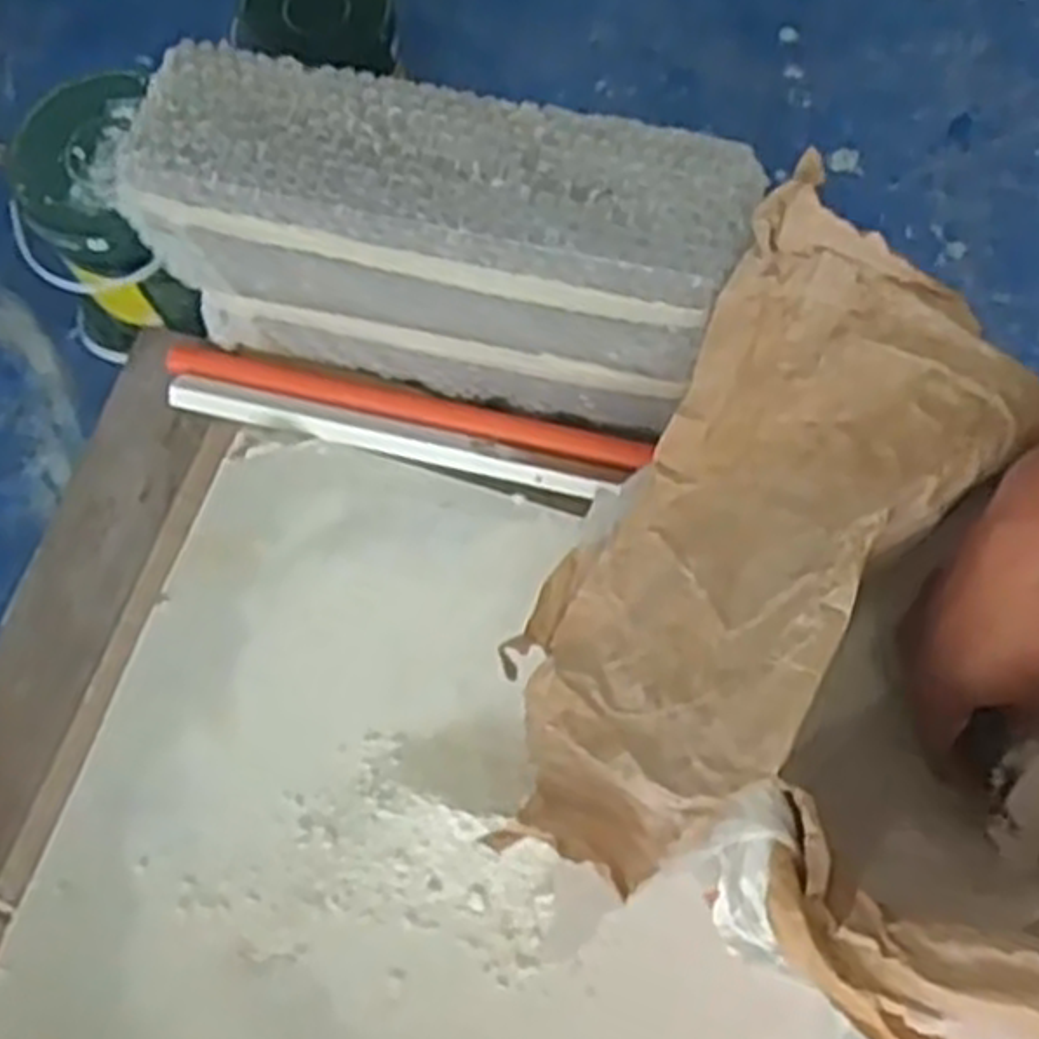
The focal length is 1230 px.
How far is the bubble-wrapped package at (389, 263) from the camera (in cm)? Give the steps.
Edge pixels: (99, 168), (721, 292)
Real span: about 38.3 cm
Span in pixels = sqrt((721 - 99)^2 + (292 - 168)^2) = 634 px
Depth = focal length * real span / span in pixels = 1230 * 38.3 / 634 = 74.3 cm
